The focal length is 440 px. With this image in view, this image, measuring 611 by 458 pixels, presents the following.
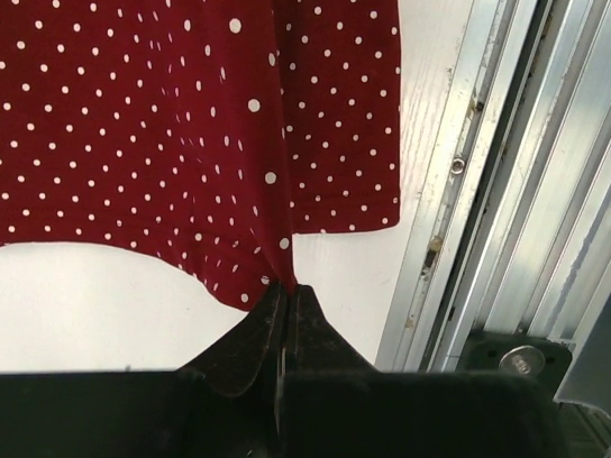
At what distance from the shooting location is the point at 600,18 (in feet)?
0.69

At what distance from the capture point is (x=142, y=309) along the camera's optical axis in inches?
10.78

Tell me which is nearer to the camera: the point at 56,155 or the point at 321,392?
the point at 321,392

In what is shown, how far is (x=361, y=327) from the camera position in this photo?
28.2 centimetres

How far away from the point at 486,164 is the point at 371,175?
0.07m

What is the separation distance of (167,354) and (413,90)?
221 mm

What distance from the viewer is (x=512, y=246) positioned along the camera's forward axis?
0.26 meters

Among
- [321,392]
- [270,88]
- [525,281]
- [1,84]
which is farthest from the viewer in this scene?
[525,281]

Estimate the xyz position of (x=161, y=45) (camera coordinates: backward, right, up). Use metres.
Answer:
(-0.206, -0.067, 0.085)

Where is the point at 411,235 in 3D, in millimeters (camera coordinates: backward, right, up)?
(-257, 62, -4)

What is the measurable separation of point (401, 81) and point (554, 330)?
192 mm

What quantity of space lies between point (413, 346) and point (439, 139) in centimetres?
13.6

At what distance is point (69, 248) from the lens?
10.13 inches

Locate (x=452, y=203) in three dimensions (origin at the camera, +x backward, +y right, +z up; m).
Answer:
(-0.249, 0.083, 0.014)

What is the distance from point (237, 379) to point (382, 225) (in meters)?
0.18

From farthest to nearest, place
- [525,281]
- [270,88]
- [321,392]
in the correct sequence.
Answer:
[525,281] > [270,88] > [321,392]

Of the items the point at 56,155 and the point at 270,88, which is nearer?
the point at 270,88

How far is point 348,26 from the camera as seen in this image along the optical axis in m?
0.21

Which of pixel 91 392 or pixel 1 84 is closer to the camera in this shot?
pixel 91 392

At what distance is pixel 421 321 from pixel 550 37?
173mm

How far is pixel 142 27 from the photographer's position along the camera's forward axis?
20.8 centimetres

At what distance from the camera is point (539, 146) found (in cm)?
23.6

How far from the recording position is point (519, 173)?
0.24m
